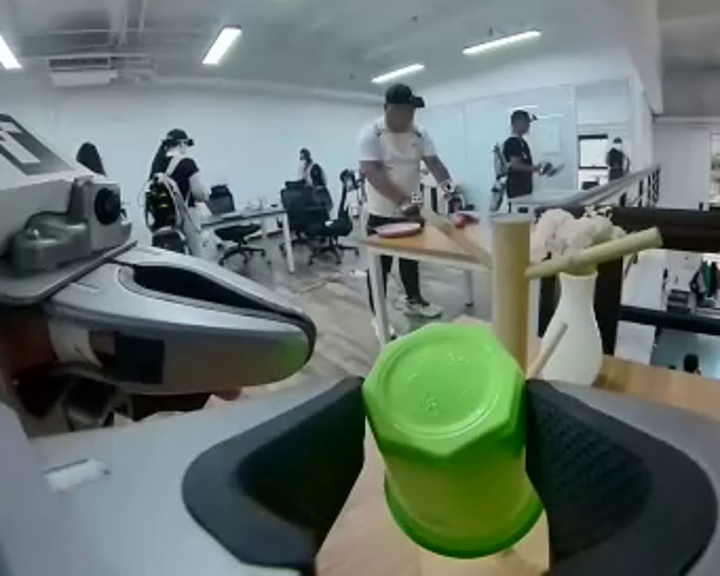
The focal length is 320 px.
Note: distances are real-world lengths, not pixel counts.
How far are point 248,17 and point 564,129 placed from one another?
5.244m

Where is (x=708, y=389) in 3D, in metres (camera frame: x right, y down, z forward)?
(0.537, 0.205, 0.328)

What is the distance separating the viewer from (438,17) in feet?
12.879

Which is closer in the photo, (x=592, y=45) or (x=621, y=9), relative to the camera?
(x=621, y=9)

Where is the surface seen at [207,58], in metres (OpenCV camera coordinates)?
(-2.157, -2.814, 3.483)

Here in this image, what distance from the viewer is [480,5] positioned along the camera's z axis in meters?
3.372

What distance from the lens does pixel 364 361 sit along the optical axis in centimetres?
204.7

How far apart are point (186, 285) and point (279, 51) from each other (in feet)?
20.382

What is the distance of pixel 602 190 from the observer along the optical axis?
3.241 ft

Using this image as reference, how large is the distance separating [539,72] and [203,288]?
566.1cm

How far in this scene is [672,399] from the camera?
34.7cm

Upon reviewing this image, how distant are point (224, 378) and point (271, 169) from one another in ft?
19.262

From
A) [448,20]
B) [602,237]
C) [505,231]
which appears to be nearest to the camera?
[505,231]

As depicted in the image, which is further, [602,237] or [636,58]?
[636,58]

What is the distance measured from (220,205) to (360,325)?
320.8 cm

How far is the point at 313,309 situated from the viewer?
291.7cm

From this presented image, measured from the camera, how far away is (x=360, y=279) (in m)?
3.429

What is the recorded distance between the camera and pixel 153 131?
4365 millimetres

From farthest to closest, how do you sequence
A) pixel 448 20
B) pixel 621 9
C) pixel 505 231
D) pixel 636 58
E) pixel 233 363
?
pixel 448 20, pixel 636 58, pixel 621 9, pixel 505 231, pixel 233 363

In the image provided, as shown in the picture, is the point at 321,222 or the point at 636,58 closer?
the point at 636,58

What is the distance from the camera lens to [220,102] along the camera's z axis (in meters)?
4.712

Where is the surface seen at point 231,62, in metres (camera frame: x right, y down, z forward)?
(-2.297, -3.476, 4.420)

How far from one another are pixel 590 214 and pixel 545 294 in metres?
0.383
